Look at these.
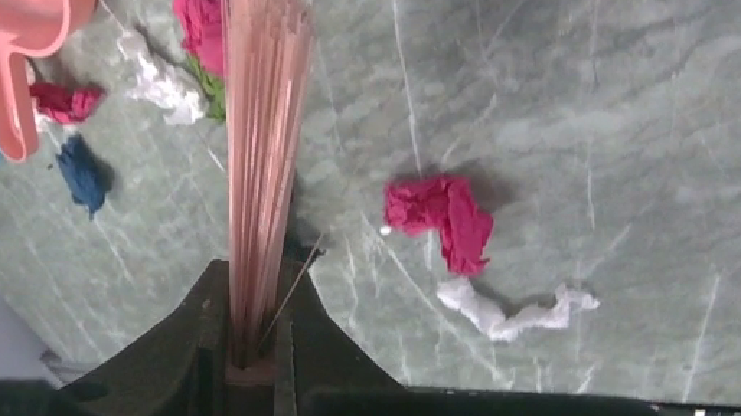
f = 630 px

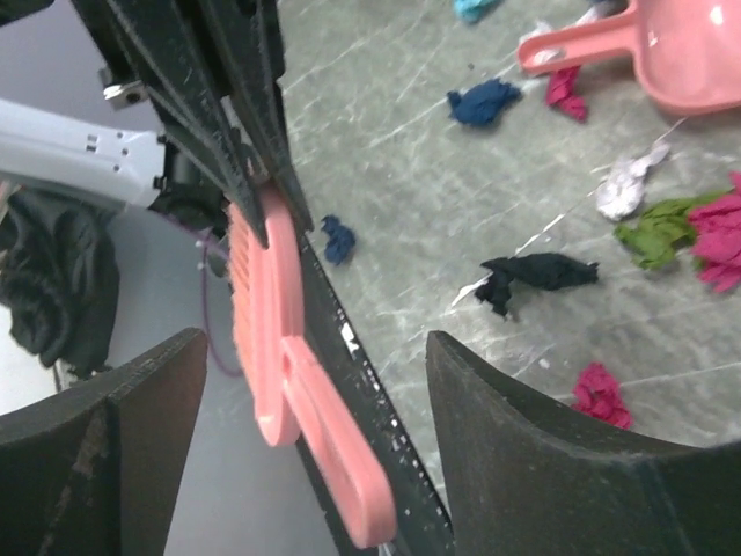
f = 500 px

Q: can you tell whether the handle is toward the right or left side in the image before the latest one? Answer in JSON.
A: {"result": "left"}
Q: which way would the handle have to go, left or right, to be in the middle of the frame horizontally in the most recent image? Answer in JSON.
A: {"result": "left"}
